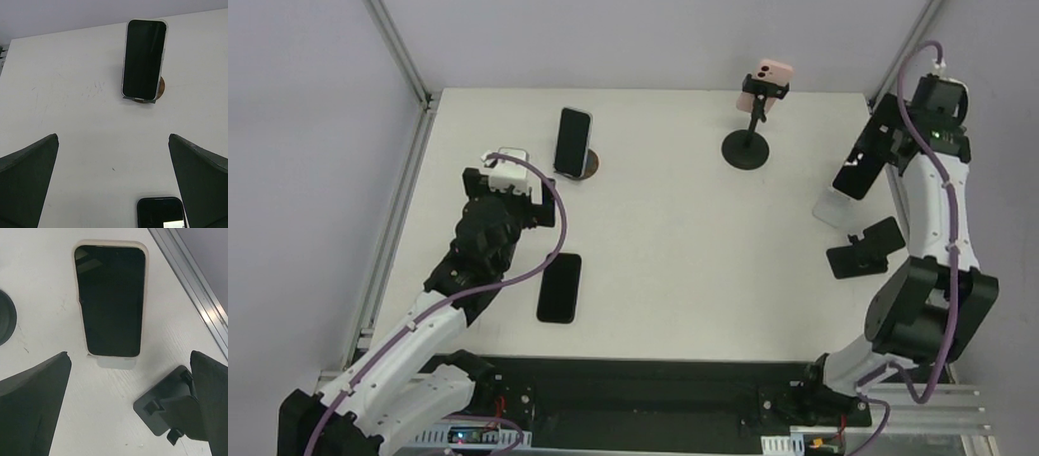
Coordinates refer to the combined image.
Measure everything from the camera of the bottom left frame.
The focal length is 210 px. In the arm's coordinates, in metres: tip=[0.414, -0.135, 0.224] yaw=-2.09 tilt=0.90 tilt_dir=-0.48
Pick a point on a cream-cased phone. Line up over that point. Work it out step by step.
Cream-cased phone: pixel (110, 301)
Where the gripper would land: (136, 346)
Error right in the image ≈ -0.028 m
Error up in the image ≈ 0.052 m
Image right, in the arm's axes = (cos(yaw), sin(yaw)) = (cos(-2.09), sin(-2.09)) = (-0.496, -0.868)
Image up, in the arm's axes = (-sin(yaw), cos(yaw)) = (0.868, -0.496)
Move = error right * image right + error up * image up = -0.028 * (-0.496, -0.868) + 0.052 * (0.868, -0.496) = (0.059, -0.001) m
Target = tip + move = (0.414, -0.135) + (0.059, -0.001) = (0.473, -0.136) m
Distance to move = sqrt(0.059^2 + (-0.001)^2) = 0.059 m
Lined up to begin with (within 0.02 m)? 0.059 >= 0.02, so no
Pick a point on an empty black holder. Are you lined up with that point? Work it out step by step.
Empty black holder: pixel (166, 405)
Where the gripper would land: (136, 346)
Error right in the image ≈ 0.040 m
Error up in the image ≈ -0.080 m
Image right, in the arm's axes = (cos(yaw), sin(yaw)) = (cos(-2.09), sin(-2.09)) = (-0.496, -0.868)
Image up, in the arm's axes = (-sin(yaw), cos(yaw)) = (0.868, -0.496)
Move = error right * image right + error up * image up = 0.040 * (-0.496, -0.868) + (-0.080) * (0.868, -0.496) = (-0.089, 0.005) m
Target = tip + move = (0.414, -0.135) + (-0.089, 0.005) = (0.325, -0.130) m
Distance to move = sqrt((-0.089)^2 + 0.005^2) = 0.089 m
Lined up (within 0.02 m)? 0.089 >= 0.02, so no
